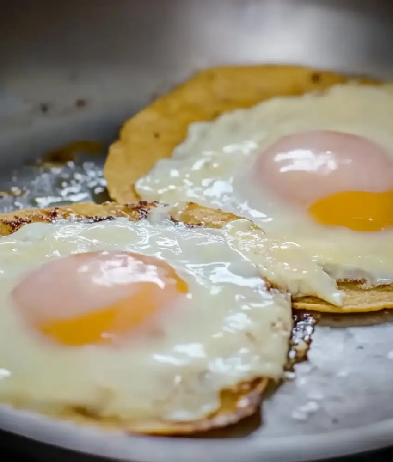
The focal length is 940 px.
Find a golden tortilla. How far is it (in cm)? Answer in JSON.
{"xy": [205, 107], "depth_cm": 29.6}
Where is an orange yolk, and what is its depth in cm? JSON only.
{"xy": [97, 296], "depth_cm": 20.8}
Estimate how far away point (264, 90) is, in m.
0.30
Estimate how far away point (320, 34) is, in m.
0.32
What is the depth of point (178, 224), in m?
0.23
